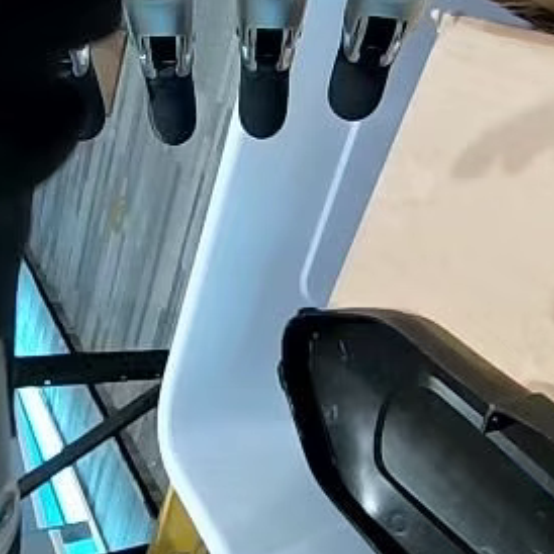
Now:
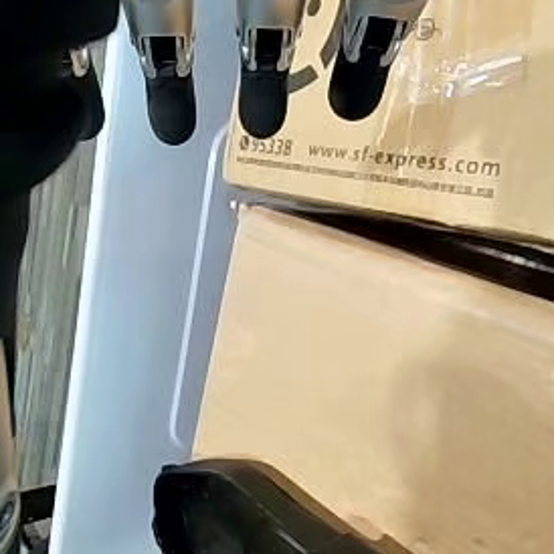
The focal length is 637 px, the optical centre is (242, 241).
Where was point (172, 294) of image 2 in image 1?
[332, 124]
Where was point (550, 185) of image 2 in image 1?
out of view
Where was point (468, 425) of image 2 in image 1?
out of view
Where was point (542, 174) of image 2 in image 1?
out of view
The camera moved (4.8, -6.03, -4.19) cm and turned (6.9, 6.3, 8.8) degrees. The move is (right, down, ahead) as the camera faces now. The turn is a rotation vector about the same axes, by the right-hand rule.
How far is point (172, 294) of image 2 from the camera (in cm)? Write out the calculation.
Same point in image 1: (332, 124)
Lens distortion: small
Corrected for the turn = (332, 124) rotated by (-6.9, -6.3, -8.8) degrees = (248, 196)
Parallax in y = 196 − 294 = -98 px
Pixels from centre = 196 − 241 = -45 px
Depth = (focal length × move down − pixels from centre × move ahead) ÷ parallax = (637 × (-6.03) − (-45) × (-4.19)) ÷ (-98) = (-3841.11 − 188.55) ÷ (-98) = -4029.66 ÷ (-98) = 41.1 cm
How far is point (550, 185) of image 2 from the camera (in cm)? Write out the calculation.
Same point in image 1: out of view, so can't triangulate
Depth by eye ≈ 21.5 cm
